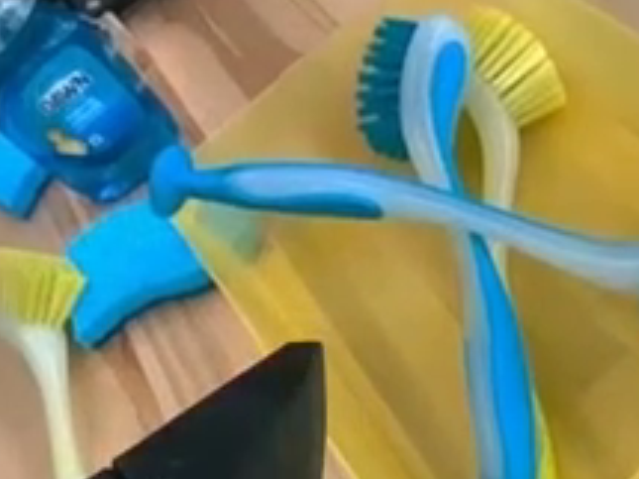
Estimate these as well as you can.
From the viewpoint of this shot, is point (545, 49) under 80 cm away? Answer: Yes.
quick q: point (575, 477) farther from cam than point (22, 120)? Answer: No.
Tell me how far into the scene point (13, 96) sits, measured from the camera. Tell me briefly. Answer: Maybe 51.5 cm.
camera to point (203, 31) distance pls
Tell me briefly. Answer: Estimated at 62.7 cm.
What's the distance to point (554, 111) from the camera position? Tell me briefly. Answer: Roughly 43.3 cm from the viewpoint.
